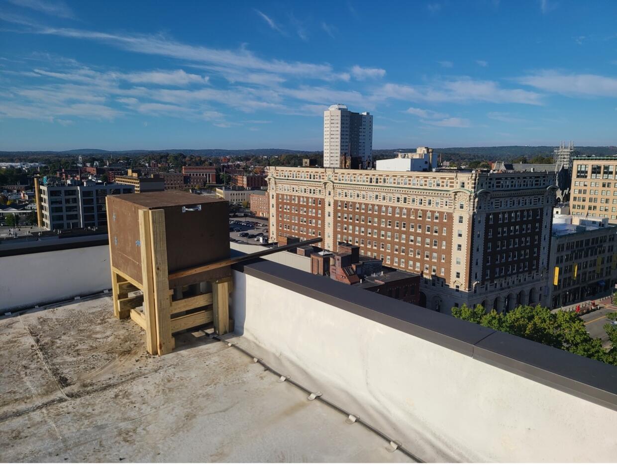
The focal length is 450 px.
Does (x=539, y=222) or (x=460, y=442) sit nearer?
(x=460, y=442)

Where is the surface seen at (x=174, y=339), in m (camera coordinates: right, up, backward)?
(-2.56, -2.04, -8.53)

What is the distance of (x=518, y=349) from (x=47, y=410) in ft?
21.1

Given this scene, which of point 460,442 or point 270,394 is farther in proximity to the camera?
point 270,394

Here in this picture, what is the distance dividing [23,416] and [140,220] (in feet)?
11.1

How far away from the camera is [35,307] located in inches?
424

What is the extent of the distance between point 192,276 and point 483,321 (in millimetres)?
31404

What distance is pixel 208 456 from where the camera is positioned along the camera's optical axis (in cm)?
540

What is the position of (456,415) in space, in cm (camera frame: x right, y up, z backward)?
(183, -226, -553)

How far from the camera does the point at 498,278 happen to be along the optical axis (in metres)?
62.9

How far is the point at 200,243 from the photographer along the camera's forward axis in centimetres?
852

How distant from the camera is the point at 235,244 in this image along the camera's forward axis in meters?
35.2

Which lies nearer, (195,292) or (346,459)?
(346,459)

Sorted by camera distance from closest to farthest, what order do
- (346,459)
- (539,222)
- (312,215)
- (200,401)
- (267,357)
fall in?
(346,459)
(200,401)
(267,357)
(539,222)
(312,215)

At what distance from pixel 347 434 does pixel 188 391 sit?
8.55 ft

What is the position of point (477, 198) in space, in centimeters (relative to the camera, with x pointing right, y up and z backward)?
(2159, 438, -5703)

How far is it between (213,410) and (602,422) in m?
4.75

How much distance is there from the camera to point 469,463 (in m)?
5.33

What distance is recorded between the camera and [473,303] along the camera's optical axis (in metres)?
60.1

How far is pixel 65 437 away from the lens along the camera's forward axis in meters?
5.78

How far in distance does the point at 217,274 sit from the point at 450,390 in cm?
494

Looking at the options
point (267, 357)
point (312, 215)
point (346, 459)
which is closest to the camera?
point (346, 459)

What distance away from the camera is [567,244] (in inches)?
2763
